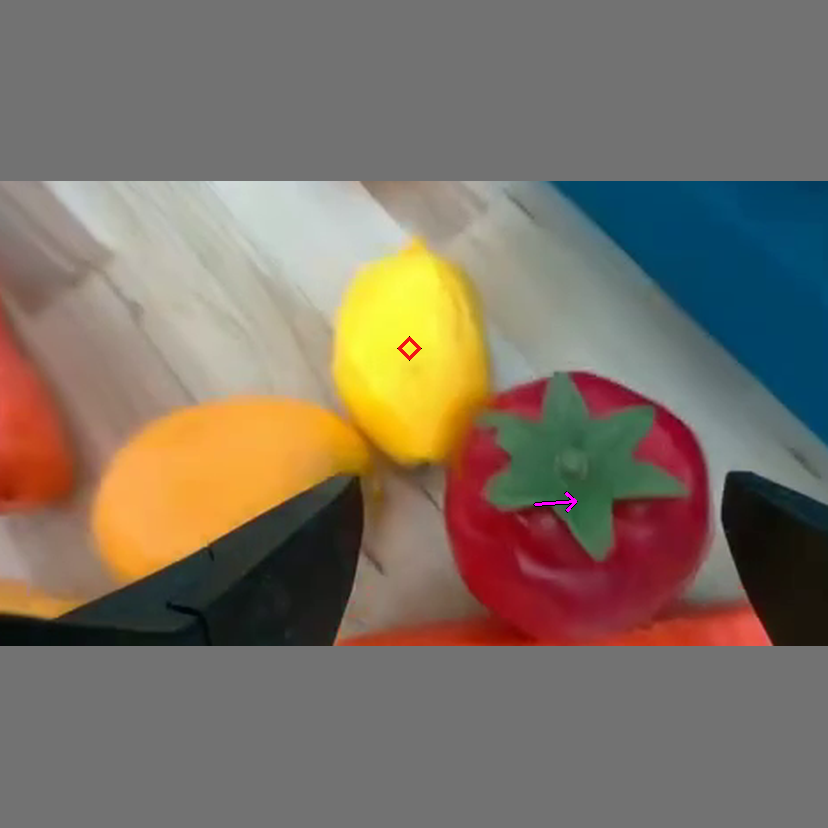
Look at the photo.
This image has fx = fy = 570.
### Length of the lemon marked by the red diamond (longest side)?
7 centimetres

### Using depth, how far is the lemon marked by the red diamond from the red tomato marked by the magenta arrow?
6 centimetres

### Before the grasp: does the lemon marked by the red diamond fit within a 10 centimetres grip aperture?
yes

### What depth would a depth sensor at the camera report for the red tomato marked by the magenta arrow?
12 centimetres

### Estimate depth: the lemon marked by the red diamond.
16 centimetres

